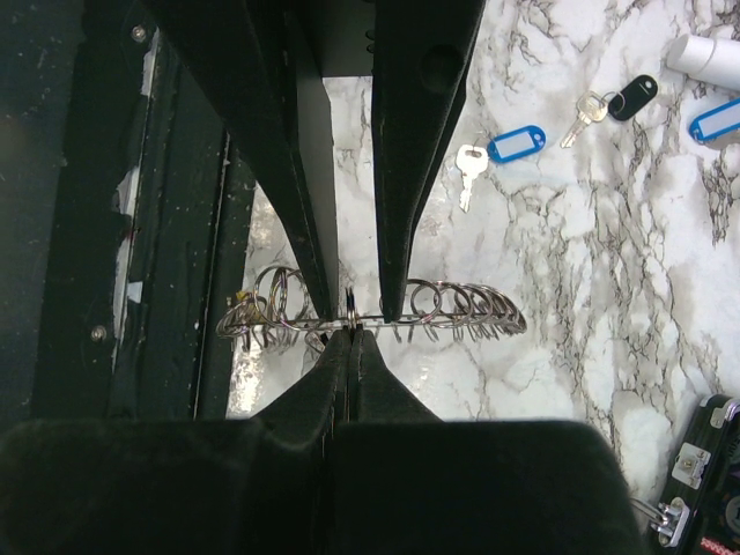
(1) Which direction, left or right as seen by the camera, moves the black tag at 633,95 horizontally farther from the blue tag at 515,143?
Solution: right
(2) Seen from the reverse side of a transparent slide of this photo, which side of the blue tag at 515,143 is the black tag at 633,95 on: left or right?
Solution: left
